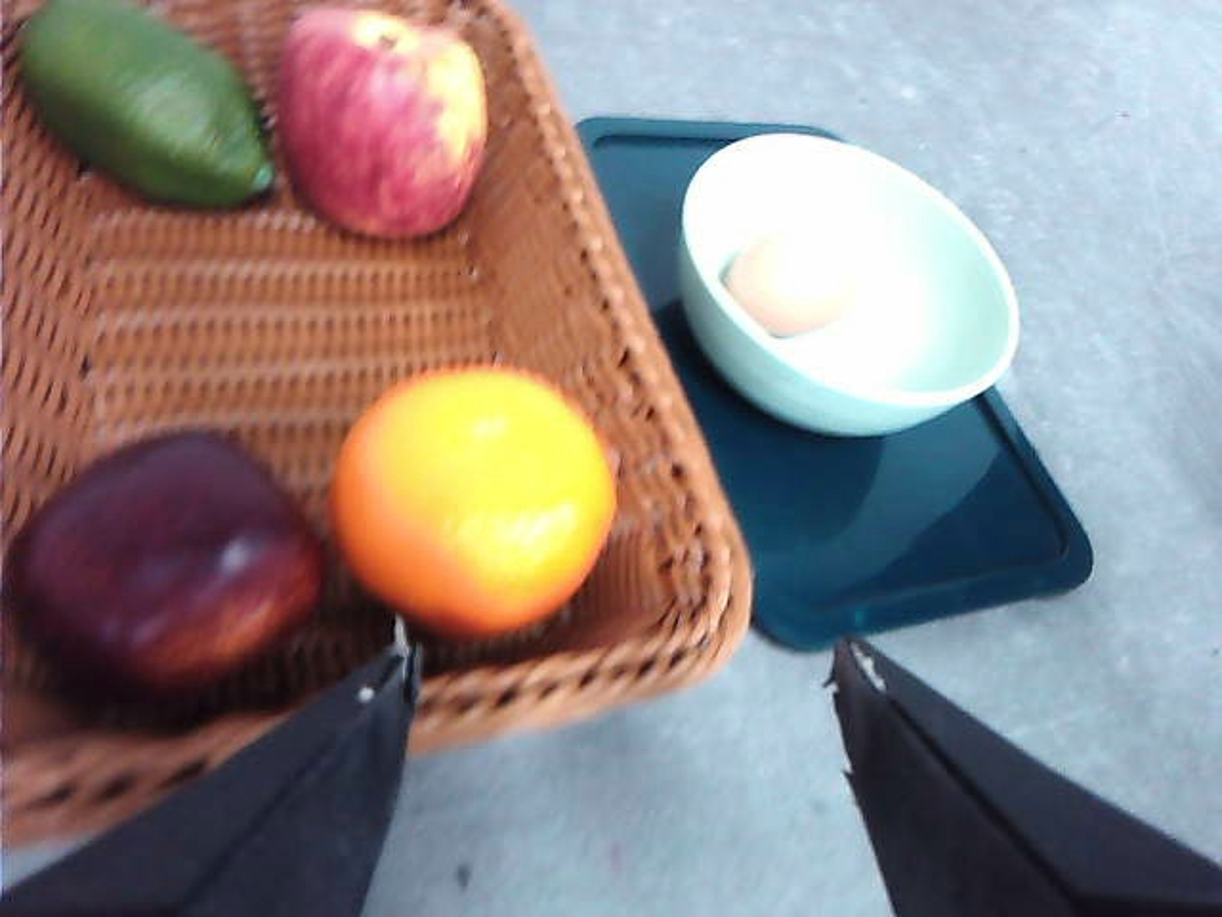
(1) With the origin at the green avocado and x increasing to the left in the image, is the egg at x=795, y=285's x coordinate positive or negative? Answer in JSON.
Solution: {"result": "negative"}
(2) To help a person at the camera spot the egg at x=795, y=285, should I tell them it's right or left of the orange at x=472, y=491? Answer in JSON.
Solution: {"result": "right"}
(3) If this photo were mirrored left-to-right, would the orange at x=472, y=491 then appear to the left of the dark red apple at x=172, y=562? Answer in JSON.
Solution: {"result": "yes"}
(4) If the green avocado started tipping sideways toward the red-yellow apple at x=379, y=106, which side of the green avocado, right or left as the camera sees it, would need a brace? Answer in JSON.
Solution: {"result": "right"}
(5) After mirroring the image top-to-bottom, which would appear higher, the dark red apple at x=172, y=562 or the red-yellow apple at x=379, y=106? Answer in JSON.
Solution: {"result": "the dark red apple"}
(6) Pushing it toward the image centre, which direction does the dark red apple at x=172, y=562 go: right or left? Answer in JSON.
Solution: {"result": "right"}
